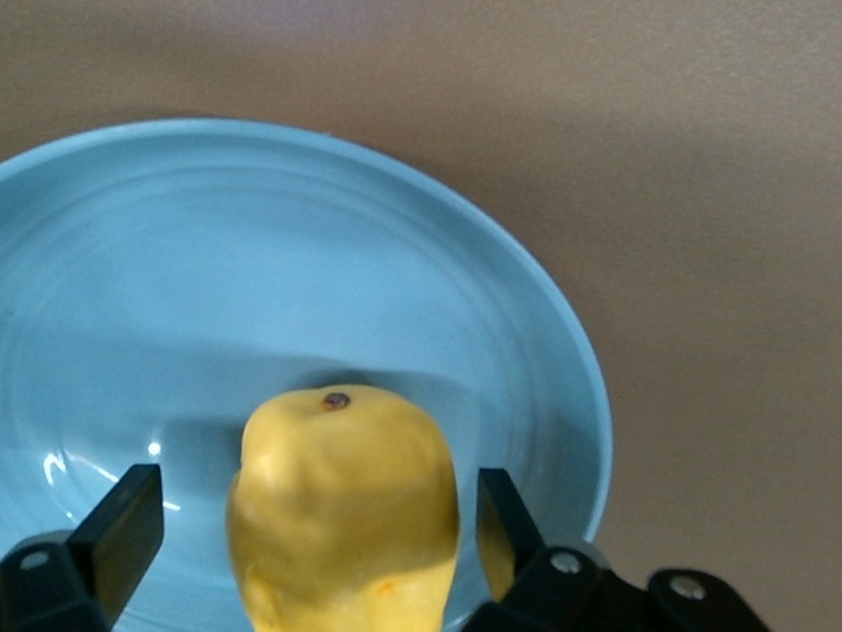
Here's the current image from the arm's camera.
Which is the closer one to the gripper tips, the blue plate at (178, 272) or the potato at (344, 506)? potato
